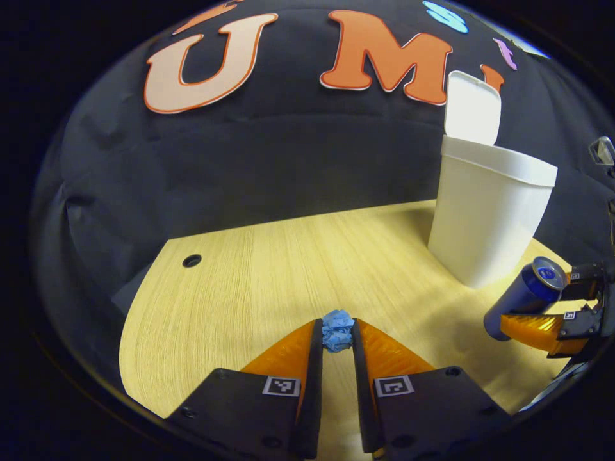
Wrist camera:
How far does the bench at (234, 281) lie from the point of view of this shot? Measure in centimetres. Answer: 37.2
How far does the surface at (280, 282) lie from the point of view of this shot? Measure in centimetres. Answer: 36.1
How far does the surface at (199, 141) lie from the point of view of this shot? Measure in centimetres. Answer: 37.3
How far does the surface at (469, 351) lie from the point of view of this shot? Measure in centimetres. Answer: 18.2
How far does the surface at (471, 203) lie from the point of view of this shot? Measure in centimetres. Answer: 25.7
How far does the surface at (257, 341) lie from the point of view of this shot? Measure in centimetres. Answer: 25.3
